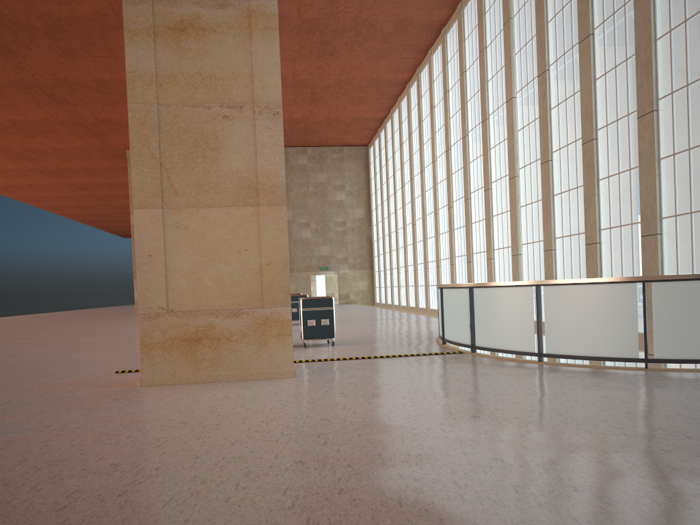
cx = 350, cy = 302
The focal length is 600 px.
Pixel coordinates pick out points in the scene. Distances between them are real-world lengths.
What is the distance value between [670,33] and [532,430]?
47.2 feet

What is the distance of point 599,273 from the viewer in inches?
808

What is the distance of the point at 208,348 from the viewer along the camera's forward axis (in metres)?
12.2

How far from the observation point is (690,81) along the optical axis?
15.9m

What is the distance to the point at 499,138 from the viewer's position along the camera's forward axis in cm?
2903

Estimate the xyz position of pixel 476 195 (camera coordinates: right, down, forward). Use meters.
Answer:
(6.85, -5.74, 32.67)

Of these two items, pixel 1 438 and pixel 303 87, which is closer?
pixel 1 438

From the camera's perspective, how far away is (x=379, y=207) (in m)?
62.0

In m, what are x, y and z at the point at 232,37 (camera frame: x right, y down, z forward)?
(-2.36, -5.31, 12.15)

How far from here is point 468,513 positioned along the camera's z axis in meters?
4.70

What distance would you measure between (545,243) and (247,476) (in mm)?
20893

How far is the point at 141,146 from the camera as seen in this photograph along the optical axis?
39.2 feet

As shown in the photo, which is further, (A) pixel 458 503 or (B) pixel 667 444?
(B) pixel 667 444

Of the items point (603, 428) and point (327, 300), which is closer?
point (603, 428)

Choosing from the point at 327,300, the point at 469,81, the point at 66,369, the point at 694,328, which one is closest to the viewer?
the point at 694,328

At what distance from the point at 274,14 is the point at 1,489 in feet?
33.2

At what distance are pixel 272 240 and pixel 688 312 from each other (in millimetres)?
8004

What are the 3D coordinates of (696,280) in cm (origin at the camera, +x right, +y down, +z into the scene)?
(630, -39, 1100)

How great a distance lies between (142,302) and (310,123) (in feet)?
157

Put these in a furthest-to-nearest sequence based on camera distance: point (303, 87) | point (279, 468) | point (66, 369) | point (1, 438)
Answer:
1. point (303, 87)
2. point (66, 369)
3. point (1, 438)
4. point (279, 468)

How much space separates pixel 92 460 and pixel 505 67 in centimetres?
2630

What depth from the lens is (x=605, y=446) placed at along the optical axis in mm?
6391

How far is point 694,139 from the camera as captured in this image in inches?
623
